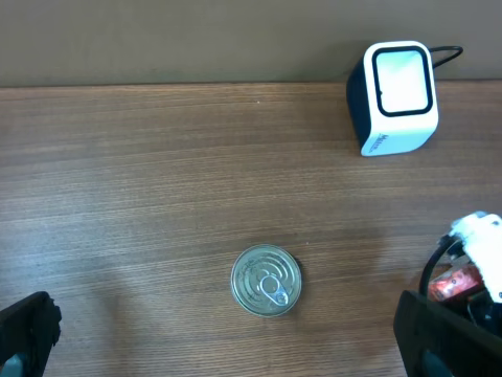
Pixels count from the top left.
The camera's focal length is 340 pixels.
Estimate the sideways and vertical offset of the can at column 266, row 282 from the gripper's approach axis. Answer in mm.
Right 42 mm, down 175 mm.
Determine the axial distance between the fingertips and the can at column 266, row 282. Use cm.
20.9 cm.
